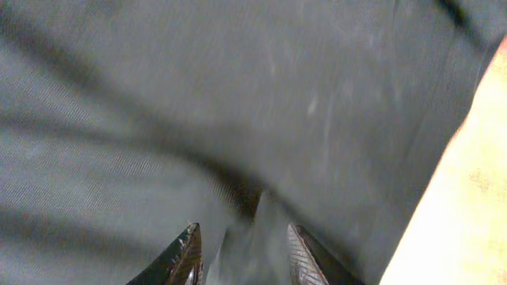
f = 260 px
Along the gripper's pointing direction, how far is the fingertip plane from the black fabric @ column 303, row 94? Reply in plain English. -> Roughly 5.2 centimetres ahead of the tips.
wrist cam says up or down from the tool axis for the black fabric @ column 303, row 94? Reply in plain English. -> Head up to aim at the black fabric @ column 303, row 94.
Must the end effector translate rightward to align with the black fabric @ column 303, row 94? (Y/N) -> Y
